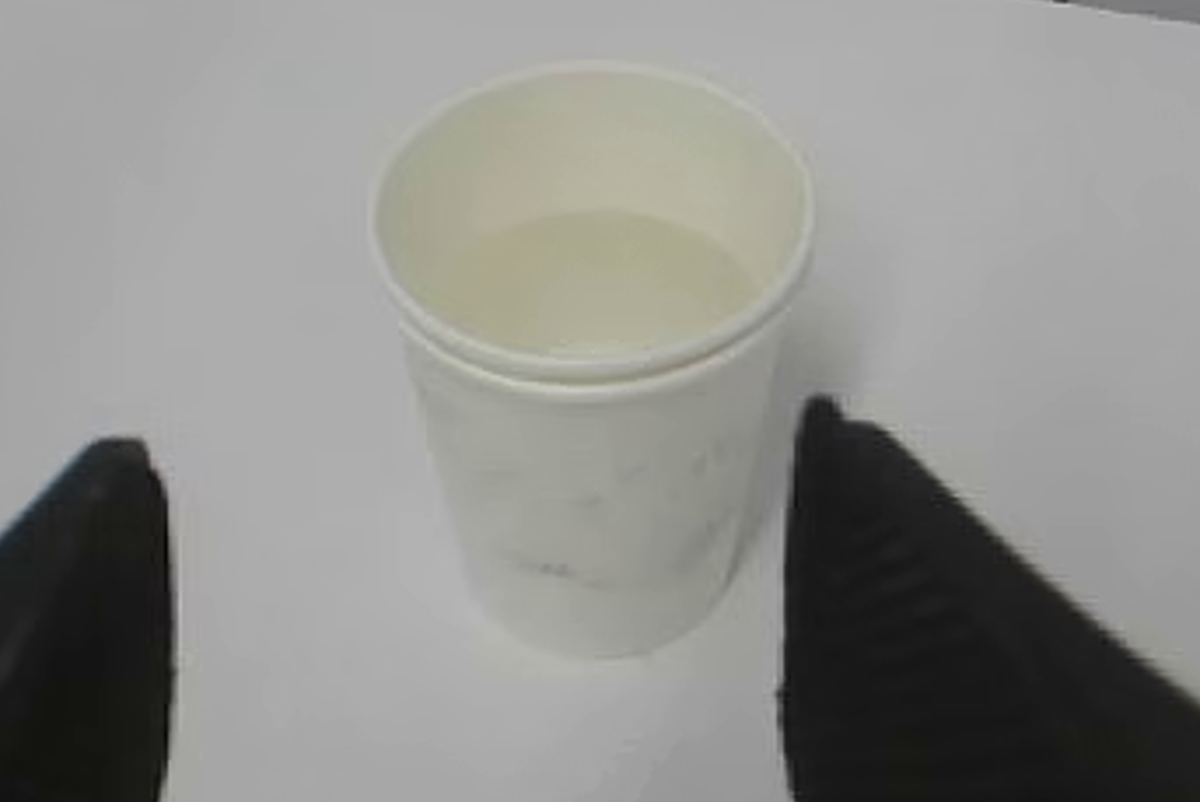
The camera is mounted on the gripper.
Find the true width of the cup. -> 6.2 centimetres
Give the depth of the cup relative to the camera. -> 31.0 centimetres
What is the longest dimension of the cup? -> 10.0 centimetres
